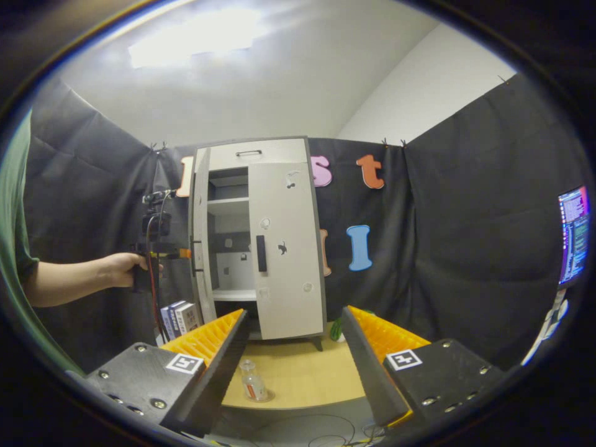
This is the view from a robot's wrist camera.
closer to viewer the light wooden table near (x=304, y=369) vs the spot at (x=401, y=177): the light wooden table near (x=304, y=369)
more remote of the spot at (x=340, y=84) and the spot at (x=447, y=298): the spot at (x=340, y=84)
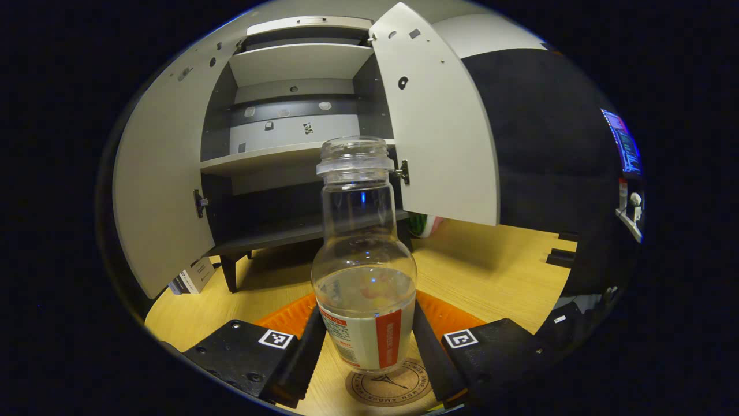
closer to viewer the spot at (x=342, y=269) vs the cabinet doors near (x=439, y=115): the spot at (x=342, y=269)
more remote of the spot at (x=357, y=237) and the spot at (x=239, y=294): the spot at (x=239, y=294)
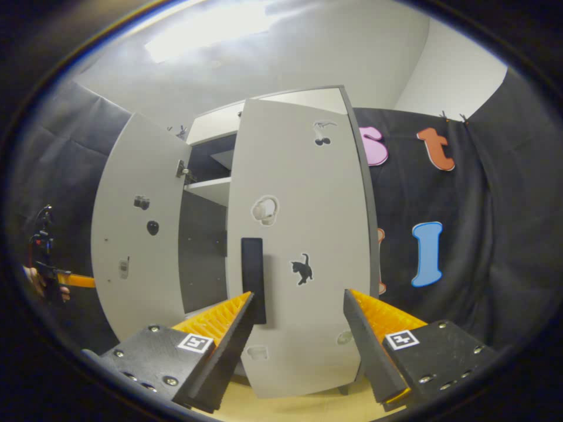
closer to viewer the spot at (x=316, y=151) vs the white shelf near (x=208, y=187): the spot at (x=316, y=151)
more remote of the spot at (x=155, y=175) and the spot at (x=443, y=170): the spot at (x=443, y=170)
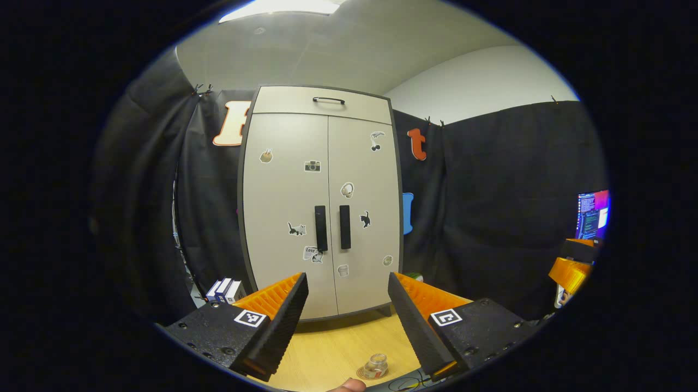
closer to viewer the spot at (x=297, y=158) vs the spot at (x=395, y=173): the spot at (x=297, y=158)
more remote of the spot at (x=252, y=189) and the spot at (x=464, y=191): the spot at (x=464, y=191)
